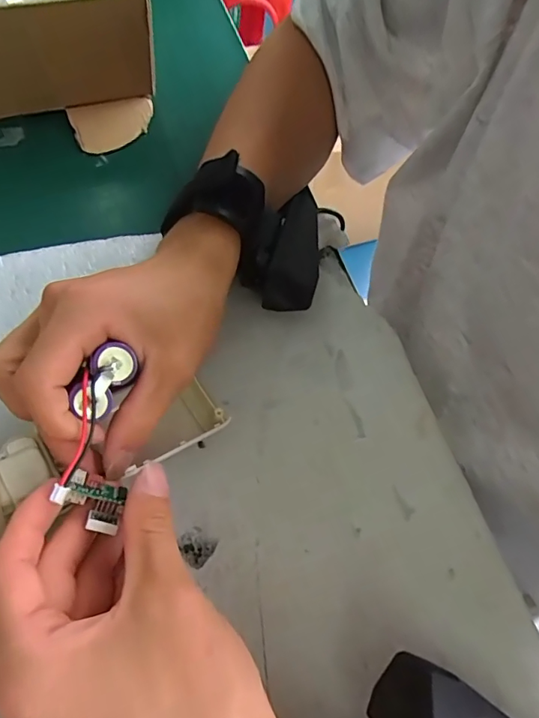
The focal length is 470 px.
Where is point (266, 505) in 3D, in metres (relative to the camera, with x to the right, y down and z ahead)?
(-0.003, 0.074, 0.233)

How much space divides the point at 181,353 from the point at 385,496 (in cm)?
12.7

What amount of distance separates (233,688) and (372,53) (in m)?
0.32

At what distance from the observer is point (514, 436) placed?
0.827 feet

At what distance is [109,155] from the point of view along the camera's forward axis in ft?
1.12

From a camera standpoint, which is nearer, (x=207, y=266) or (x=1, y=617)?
(x=1, y=617)

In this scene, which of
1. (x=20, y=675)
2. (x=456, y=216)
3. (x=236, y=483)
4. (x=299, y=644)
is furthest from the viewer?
(x=456, y=216)

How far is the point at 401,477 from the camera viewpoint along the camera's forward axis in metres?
0.25

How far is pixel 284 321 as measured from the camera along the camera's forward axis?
0.28 m

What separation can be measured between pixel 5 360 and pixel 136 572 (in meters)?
0.11

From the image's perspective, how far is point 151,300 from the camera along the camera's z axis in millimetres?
198

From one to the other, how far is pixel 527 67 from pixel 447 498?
0.648 ft

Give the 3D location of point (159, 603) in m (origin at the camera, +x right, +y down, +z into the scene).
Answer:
(-0.036, 0.079, 0.144)

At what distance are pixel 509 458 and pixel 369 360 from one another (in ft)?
0.28

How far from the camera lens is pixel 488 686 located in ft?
0.69

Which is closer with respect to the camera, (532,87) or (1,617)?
(1,617)

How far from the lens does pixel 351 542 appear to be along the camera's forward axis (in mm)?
230

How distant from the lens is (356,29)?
0.29 m

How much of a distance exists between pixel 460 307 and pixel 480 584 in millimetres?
139

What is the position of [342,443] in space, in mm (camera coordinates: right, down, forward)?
(37, 46, 255)

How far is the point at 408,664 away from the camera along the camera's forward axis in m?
0.17

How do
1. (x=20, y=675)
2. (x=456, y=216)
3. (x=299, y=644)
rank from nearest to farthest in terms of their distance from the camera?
(x=20, y=675)
(x=299, y=644)
(x=456, y=216)
